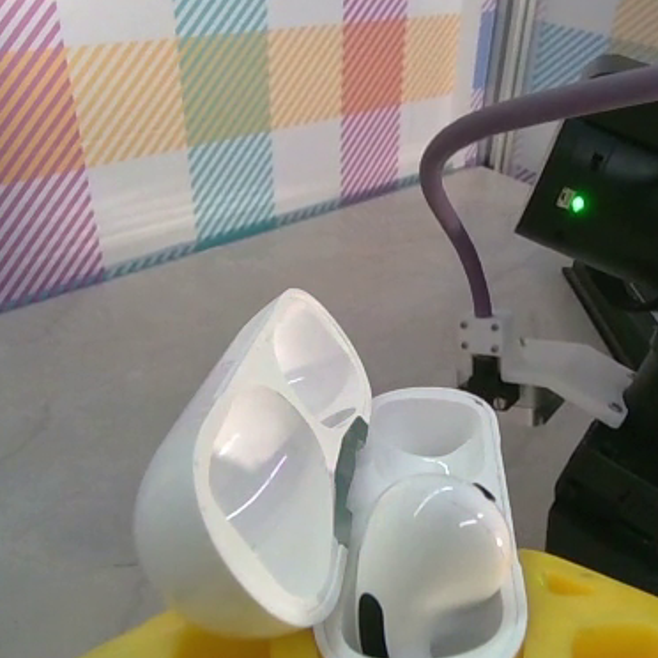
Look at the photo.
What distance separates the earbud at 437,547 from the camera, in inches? Around 2.6 inches.
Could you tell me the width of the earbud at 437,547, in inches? I'd say 0.6 inches.
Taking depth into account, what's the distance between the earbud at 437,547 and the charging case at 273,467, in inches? Close to 0.8 inches.
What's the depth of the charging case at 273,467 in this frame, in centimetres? I'd say 7.4 centimetres.
